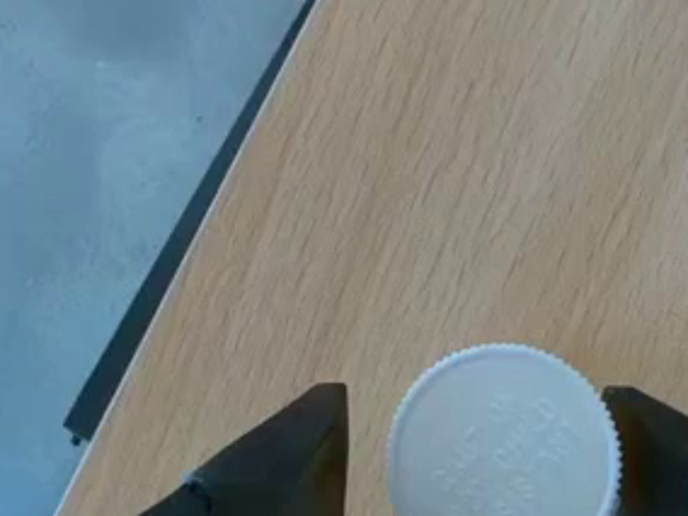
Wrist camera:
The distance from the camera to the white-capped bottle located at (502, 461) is 7.9 cm.
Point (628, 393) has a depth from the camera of 10.0 cm.
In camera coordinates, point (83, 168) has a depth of 105.5 cm.
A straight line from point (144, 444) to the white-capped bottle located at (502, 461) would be 9.9 cm long.
